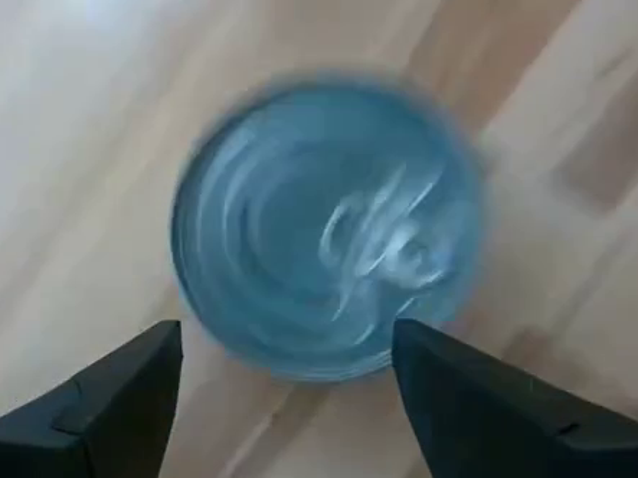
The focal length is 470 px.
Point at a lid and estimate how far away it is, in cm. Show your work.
Location: (327, 231)
Endpoints: (259, 362), (395, 91)
Size in pixels = sqrt((395 - 259)**2 + (362 - 91)**2) = 303 px
Actual size ~ 8.6 cm
Depth = focal length * actual size / size in pixels = 470 * 8.6 / 303 = 13.3 cm
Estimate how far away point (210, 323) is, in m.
0.139
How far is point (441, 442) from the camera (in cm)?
8.5
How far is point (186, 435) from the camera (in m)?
0.170
